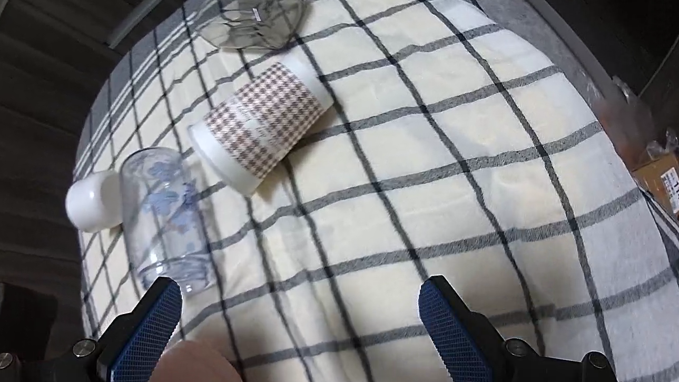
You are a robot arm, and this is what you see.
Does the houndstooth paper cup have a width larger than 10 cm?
No
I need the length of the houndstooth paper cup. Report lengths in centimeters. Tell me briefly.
That's around 9.2 cm.
